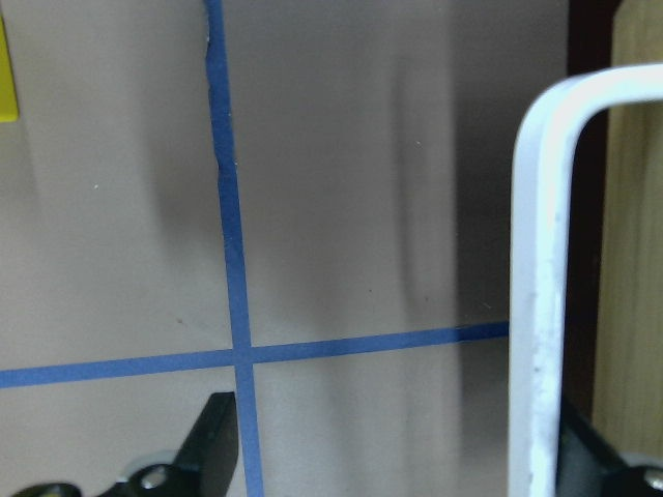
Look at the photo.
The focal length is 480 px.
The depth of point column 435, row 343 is 11.2 inches.
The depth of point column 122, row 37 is 8.8 inches.
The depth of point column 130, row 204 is 9.4 inches.
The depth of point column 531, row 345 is 5.3 inches.
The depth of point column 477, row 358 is 11.5 inches.
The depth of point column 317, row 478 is 11.5 inches.
